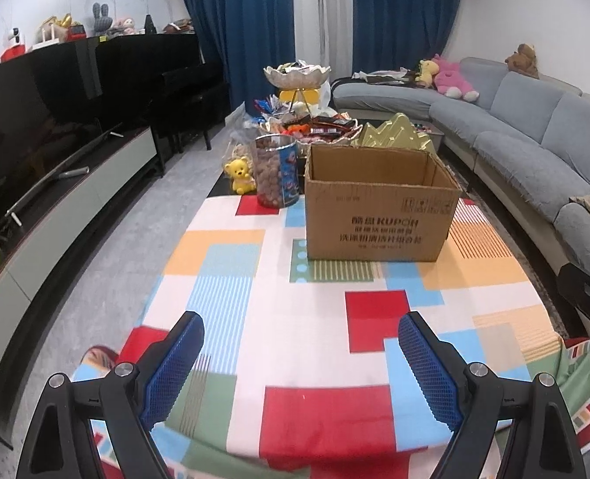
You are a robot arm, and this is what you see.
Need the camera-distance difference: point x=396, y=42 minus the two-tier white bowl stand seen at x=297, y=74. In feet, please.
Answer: 4.7
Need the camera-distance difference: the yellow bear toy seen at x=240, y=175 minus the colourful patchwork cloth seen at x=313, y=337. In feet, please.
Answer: 0.9
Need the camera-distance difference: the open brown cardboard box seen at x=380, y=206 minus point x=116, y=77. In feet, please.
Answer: -3.0
